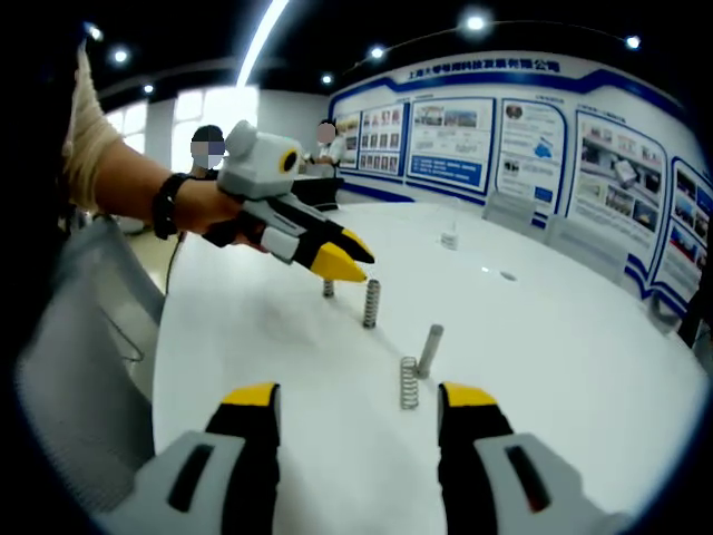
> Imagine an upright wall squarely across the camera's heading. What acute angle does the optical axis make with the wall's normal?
Approx. 25°.
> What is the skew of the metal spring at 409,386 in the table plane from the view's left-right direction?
Approx. 83°.
